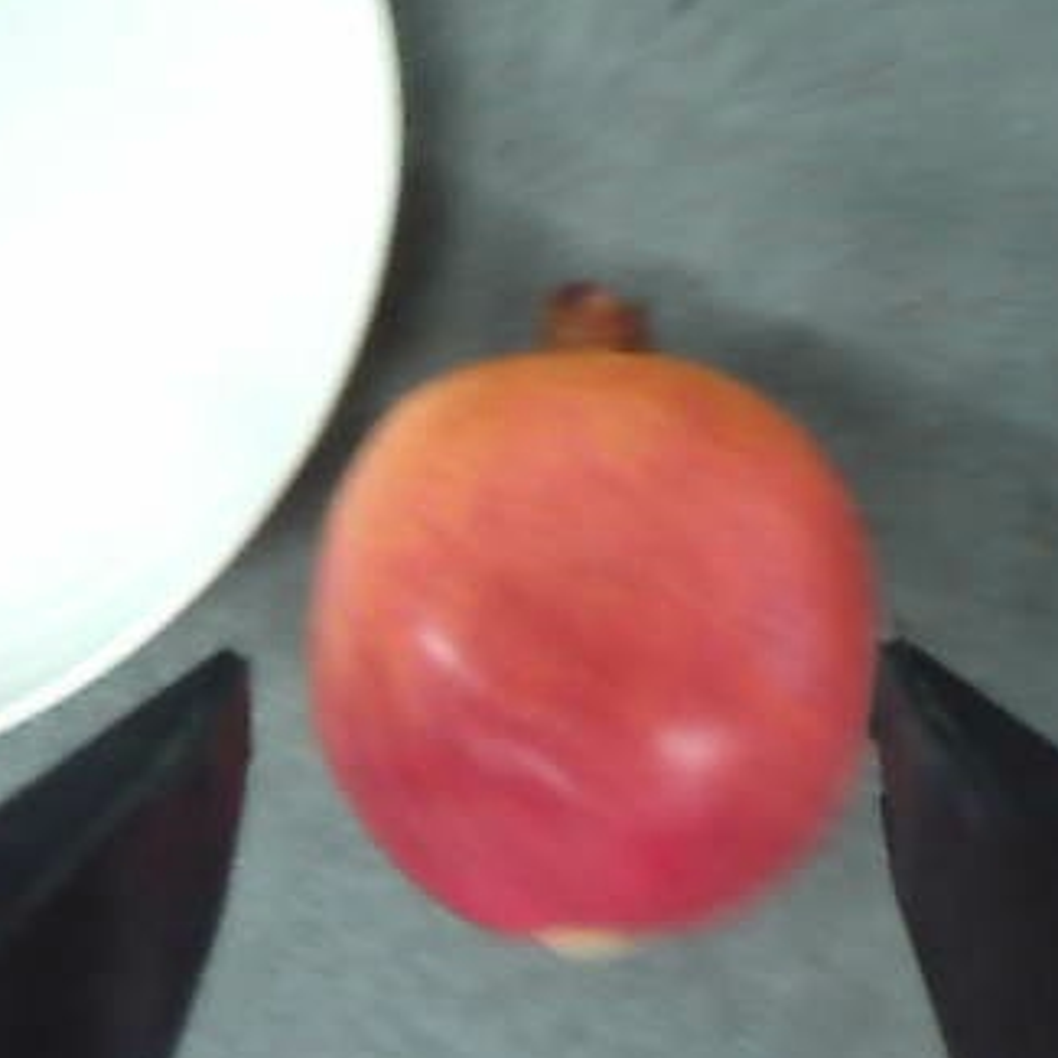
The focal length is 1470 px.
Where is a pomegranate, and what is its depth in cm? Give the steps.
Position in the image: (590, 633)
Edge pixels: (423, 389), (762, 887)
Size in the image = sqrt((762 - 423)**2 + (887 - 389)**2) = 602 px
Real size ~ 7.6 cm
Distance from the camera = focal length * real size / size in the image = 1470 * 7.6 / 602 = 18.6 cm
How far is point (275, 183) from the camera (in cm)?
25.4
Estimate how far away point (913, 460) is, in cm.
24.0
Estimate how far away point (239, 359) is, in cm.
24.8
